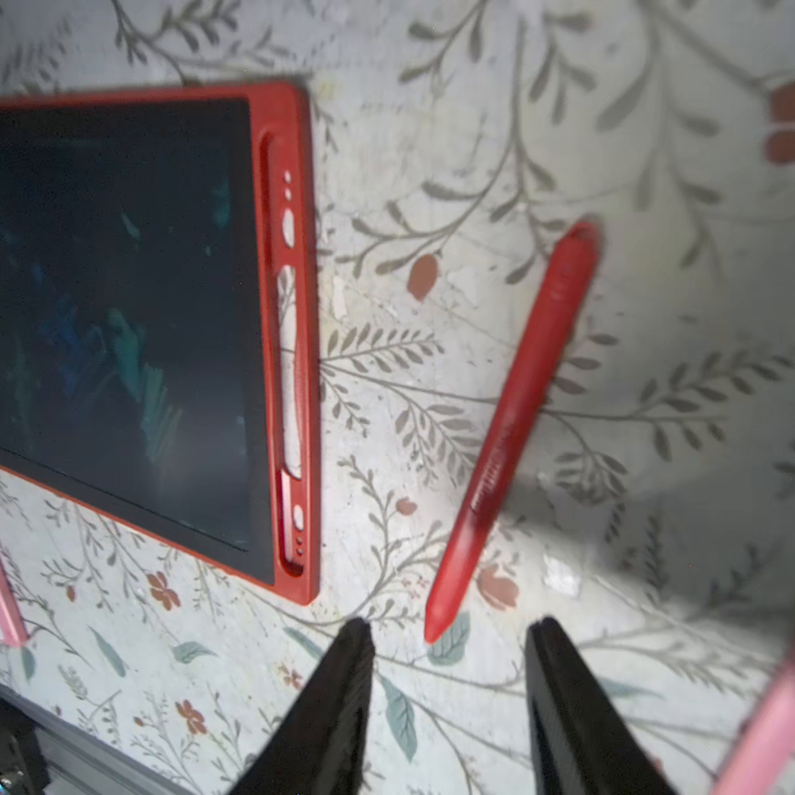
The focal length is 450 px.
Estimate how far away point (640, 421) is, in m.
0.10
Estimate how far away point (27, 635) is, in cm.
25.7
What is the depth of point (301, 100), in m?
0.11
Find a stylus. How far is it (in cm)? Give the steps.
Position in the image: (517, 420)
Endpoints: (431, 644), (589, 222)
Size in the image = sqrt((589 - 431)^2 + (644 - 222)^2) = 451 px
Real size: about 11.4 cm
Depth = focal length * real size / size in the image = 450 * 11.4 / 451 = 11.4 cm
